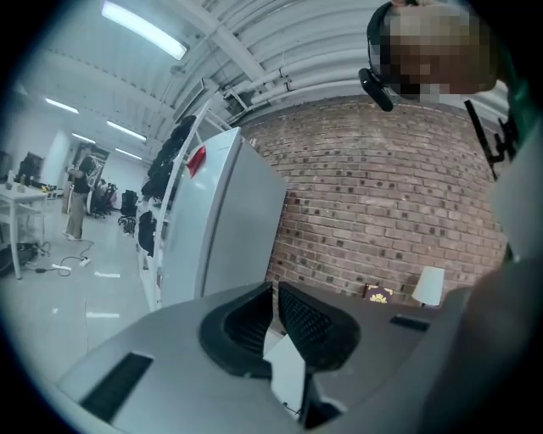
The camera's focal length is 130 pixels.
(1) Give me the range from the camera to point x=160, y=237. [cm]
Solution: 69.9
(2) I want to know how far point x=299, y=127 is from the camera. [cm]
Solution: 107.6
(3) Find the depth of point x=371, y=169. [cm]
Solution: 69.8
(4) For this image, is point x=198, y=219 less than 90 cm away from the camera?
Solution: Yes.
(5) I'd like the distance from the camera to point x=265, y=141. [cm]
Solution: 127.0
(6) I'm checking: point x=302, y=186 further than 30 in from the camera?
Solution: Yes.
